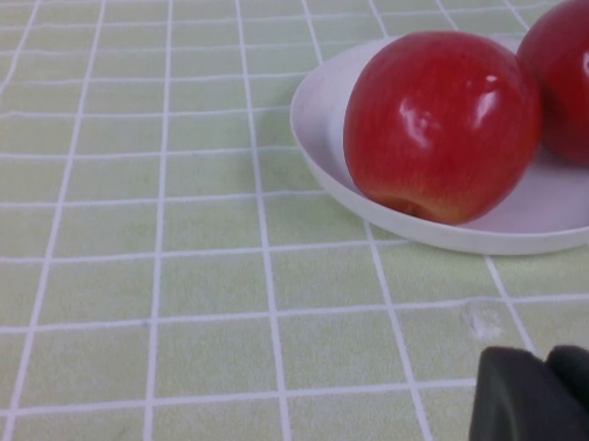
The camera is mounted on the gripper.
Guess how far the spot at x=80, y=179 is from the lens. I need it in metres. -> 0.355 metres
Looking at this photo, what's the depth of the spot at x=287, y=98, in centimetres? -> 41.9 centimetres
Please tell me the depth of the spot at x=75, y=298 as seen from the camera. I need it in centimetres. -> 29.2 centimetres
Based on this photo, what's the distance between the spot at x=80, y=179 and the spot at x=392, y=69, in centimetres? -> 16.6 centimetres
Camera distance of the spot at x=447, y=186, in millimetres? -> 289 millimetres
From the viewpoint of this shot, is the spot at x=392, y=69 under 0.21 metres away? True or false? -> false
